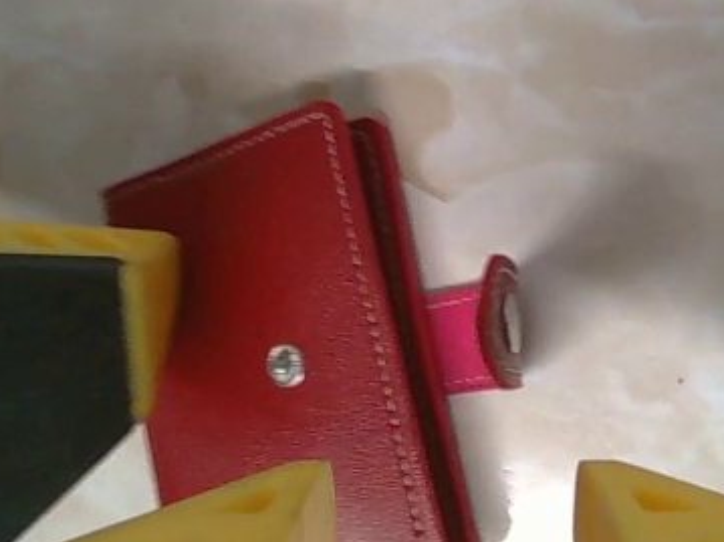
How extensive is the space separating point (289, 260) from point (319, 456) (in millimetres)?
41

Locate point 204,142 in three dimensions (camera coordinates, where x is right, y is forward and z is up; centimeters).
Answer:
(-3.8, 19.9, 3.2)

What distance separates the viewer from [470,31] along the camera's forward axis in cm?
16.1

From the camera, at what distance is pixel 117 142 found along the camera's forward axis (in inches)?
8.46

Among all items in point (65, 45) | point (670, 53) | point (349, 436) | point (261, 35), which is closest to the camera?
point (670, 53)

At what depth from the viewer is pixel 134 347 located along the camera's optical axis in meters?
0.15

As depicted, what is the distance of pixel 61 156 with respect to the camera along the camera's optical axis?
226 millimetres

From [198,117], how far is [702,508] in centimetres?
15.7

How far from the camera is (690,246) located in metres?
0.14

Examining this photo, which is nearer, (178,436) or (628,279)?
(628,279)

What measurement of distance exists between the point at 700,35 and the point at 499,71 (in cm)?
4.0

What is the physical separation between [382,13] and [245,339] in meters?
0.08

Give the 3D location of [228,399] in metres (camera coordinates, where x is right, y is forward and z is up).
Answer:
(-0.029, 0.181, -0.028)

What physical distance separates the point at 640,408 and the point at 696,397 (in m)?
0.01

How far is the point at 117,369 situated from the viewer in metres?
0.15

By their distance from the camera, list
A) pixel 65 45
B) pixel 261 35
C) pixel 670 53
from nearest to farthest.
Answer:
pixel 670 53
pixel 261 35
pixel 65 45

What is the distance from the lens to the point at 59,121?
226 mm

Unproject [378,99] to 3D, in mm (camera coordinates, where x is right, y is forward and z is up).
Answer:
(4, 173, 38)

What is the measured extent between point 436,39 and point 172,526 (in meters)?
0.12

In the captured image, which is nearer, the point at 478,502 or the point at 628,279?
the point at 628,279

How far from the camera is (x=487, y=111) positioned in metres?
0.16

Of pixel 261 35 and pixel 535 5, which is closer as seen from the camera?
pixel 535 5

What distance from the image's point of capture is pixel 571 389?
0.16 metres
